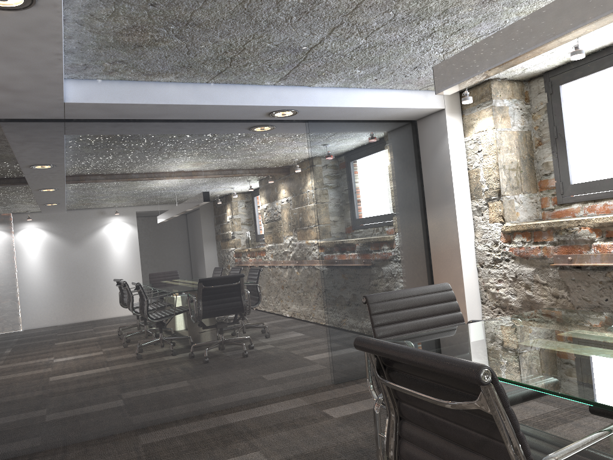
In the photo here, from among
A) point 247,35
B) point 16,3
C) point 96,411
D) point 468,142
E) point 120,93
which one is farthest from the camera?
point 468,142

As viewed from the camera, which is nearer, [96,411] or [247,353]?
[96,411]

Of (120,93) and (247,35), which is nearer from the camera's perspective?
(247,35)

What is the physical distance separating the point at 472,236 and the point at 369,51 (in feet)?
5.89

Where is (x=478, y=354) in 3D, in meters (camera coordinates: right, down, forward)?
(0.51, 0.37, 1.59)

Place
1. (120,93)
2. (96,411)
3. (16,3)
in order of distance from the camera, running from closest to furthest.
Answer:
(16,3)
(120,93)
(96,411)

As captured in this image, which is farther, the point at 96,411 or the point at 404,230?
the point at 404,230

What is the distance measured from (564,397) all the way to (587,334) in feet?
2.11

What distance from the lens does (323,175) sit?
13.3 feet

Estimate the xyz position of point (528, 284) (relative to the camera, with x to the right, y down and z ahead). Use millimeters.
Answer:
(1543, 376, 3684)

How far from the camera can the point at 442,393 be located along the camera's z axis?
3.91 feet

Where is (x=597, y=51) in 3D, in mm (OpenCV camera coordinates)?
(1915, -1175, 3491)

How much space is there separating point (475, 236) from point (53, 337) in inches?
121

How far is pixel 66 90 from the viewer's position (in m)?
3.00

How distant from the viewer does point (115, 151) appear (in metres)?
3.48

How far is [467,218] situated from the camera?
4132 millimetres

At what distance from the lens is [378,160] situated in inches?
168

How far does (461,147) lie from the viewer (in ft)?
13.6

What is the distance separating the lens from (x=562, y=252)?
11.2 feet

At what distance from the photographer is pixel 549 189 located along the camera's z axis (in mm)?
3936

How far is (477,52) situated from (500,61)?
12cm

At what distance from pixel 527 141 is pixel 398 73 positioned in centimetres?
119

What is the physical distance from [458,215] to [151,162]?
7.56 feet
